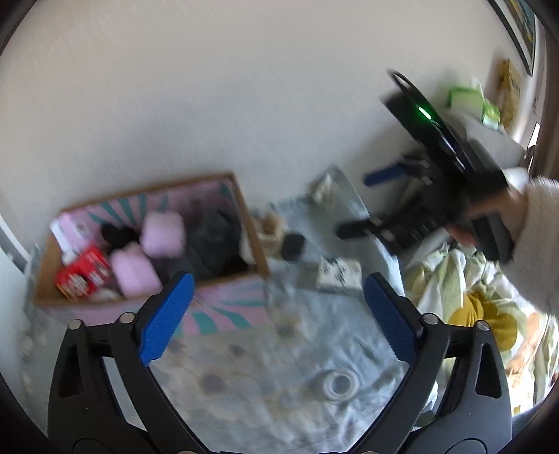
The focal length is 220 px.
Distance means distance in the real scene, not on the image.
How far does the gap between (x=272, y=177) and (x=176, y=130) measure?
16.7cm

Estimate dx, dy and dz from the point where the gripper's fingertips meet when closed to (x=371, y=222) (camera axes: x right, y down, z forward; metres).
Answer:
(0.075, -0.031, 0.032)

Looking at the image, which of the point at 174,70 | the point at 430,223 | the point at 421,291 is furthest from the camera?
the point at 421,291

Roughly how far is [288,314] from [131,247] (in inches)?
8.73

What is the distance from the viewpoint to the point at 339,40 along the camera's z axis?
8.21 inches

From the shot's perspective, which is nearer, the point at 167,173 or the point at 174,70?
the point at 174,70

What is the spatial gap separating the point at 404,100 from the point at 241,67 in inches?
7.45

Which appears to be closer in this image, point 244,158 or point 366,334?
point 366,334

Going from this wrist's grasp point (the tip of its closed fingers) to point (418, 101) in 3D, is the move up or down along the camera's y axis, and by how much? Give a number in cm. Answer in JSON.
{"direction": "up", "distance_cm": 12.1}

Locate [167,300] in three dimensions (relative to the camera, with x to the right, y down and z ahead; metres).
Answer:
(-0.049, 0.037, 0.082)

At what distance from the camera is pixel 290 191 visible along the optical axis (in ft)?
1.221

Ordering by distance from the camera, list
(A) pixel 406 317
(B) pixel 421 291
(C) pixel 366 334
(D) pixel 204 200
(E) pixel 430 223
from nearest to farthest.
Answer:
(A) pixel 406 317, (E) pixel 430 223, (C) pixel 366 334, (D) pixel 204 200, (B) pixel 421 291

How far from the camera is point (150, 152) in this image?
245 millimetres

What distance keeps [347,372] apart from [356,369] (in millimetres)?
13

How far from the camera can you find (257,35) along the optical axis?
18.5 cm

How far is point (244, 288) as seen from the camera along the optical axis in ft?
0.642

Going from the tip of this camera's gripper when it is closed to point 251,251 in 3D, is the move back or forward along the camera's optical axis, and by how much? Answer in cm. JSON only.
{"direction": "forward", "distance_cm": 7.8}

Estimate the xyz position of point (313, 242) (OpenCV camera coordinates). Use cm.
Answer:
(5.6, 4.0, 33.6)

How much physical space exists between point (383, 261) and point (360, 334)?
0.346 ft

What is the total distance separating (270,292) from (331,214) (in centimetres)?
16.3

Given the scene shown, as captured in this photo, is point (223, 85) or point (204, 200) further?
point (204, 200)

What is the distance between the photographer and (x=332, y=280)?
0.269 metres

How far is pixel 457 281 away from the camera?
1.253 ft

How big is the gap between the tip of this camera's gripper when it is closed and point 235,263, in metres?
0.141

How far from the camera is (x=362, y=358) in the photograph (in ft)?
0.689

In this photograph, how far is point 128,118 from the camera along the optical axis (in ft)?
0.659

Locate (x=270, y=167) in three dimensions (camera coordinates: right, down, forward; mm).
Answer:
(-12, -78, 329)
